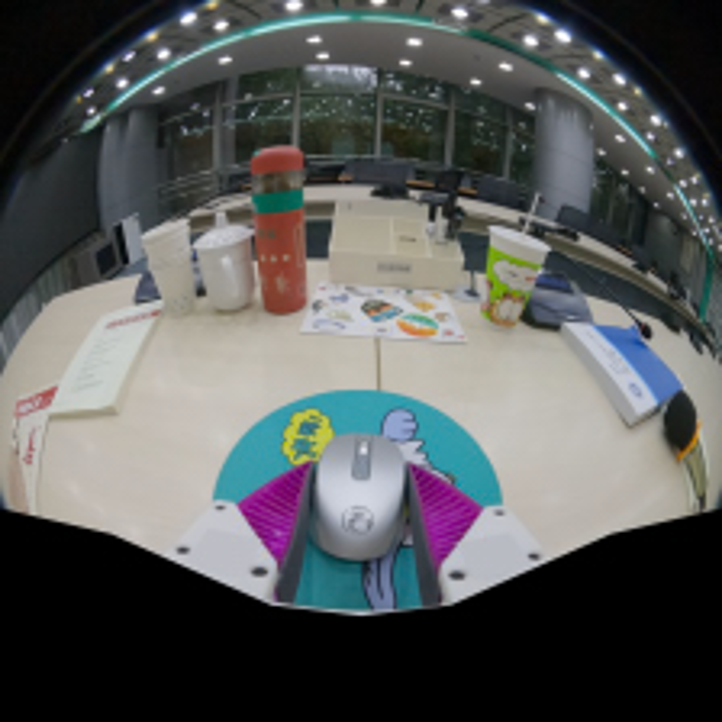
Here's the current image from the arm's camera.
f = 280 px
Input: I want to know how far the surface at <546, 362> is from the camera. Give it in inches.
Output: 12.7
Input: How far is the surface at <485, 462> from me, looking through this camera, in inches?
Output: 8.3
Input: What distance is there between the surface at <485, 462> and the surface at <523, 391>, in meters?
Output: 0.118
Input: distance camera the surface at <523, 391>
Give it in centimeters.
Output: 28.1
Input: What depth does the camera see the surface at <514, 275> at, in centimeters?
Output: 31.2
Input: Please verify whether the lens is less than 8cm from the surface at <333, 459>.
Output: no
